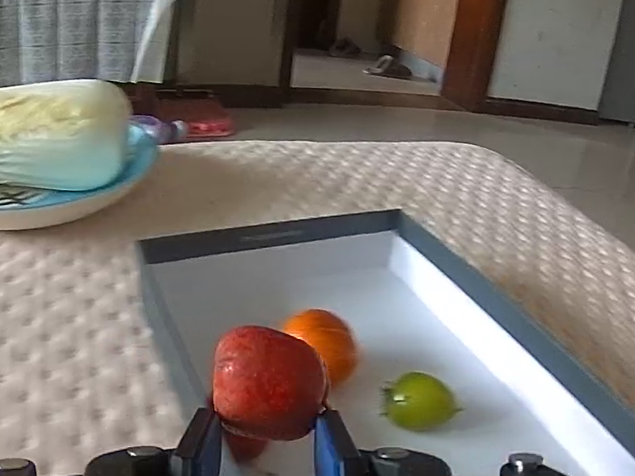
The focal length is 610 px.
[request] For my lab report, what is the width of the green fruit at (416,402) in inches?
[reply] 1 in
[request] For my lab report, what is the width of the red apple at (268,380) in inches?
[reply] 1 in
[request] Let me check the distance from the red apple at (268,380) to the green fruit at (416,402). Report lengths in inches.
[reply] 5 in
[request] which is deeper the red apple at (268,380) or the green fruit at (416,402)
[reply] The green fruit
